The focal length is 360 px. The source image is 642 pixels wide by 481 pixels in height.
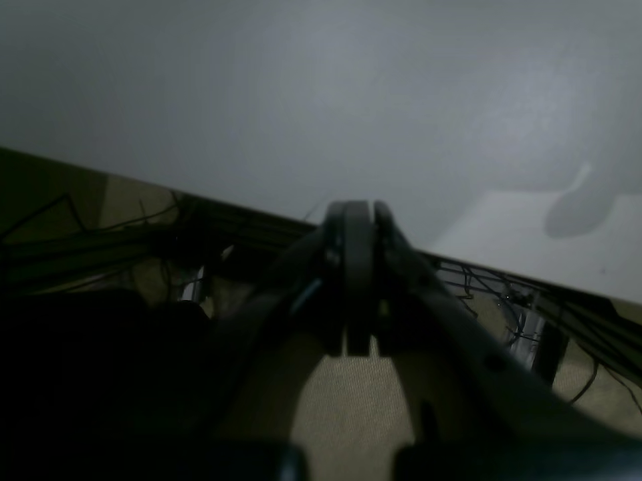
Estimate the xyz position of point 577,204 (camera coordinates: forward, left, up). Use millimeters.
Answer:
(139, -105, 15)

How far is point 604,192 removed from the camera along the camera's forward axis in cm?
13.6

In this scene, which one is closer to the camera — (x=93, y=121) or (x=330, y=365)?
(x=93, y=121)

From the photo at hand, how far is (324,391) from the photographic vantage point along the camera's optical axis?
99.1 cm

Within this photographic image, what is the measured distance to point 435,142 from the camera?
14.7 centimetres

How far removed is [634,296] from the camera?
136 millimetres

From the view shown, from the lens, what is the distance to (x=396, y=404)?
953mm

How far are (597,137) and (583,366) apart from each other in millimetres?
1032

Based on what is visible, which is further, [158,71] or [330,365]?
[330,365]

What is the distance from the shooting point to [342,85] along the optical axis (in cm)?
15.2

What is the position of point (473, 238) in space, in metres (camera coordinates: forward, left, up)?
(0.148, -0.064, 0.001)

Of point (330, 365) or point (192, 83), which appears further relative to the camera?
point (330, 365)

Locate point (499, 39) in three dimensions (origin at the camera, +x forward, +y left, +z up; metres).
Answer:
(0.140, -0.072, 0.081)

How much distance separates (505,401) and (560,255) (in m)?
0.12

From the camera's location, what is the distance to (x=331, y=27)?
0.15 m

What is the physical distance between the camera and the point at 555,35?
13.6 cm

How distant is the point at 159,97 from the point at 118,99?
0.02 meters

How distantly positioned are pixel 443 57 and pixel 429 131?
3.0 centimetres

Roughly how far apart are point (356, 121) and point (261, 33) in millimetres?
54

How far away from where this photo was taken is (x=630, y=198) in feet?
0.44

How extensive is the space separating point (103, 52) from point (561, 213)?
0.21m
